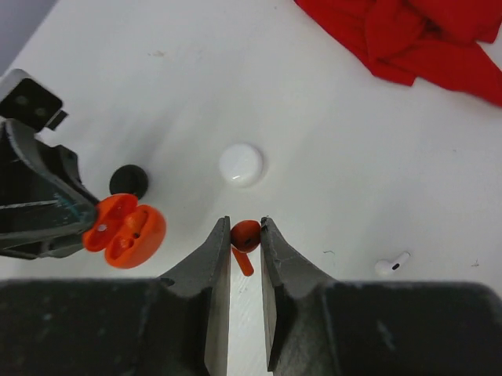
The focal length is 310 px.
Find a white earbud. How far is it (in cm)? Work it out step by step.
Location: (384, 268)
Edges: (376, 270), (407, 259)
Size in pixels = √((407 - 376)² + (270 - 259)²) = 33 px
True size ≈ 2.9 cm
Depth = focal length · true size / size in pixels = 310 · 2.9 / 33 = 27.2 cm
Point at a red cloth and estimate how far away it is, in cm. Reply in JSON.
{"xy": [405, 41], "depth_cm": 30.9}
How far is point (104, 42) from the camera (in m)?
0.469
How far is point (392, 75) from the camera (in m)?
0.324
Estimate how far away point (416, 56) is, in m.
0.314
